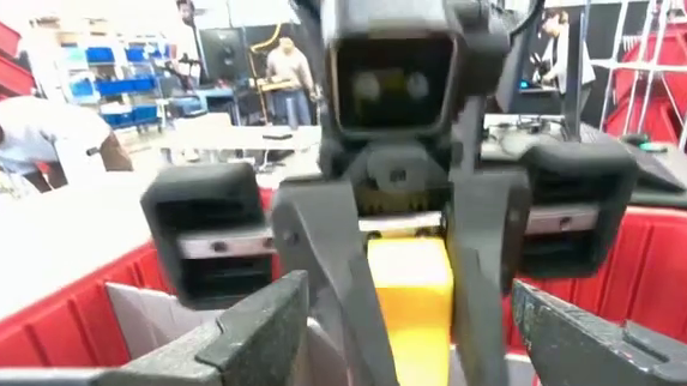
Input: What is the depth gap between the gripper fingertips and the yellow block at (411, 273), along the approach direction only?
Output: 14 millimetres.
